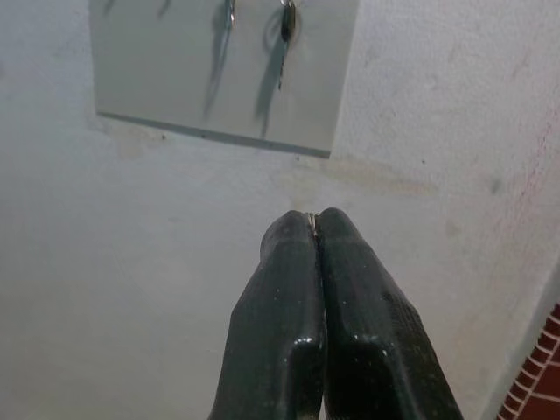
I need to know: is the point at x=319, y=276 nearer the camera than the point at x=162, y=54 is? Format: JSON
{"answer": true}
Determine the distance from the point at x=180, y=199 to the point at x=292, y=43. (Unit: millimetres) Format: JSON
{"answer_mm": 233}
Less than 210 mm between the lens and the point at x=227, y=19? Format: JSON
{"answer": false}
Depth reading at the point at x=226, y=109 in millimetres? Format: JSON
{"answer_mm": 401}
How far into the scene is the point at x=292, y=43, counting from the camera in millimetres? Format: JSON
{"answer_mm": 361}
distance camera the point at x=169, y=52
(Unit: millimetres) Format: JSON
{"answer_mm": 393}
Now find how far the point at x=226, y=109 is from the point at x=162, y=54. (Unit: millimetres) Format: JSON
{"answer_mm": 93}
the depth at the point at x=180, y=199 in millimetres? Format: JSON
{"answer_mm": 458}
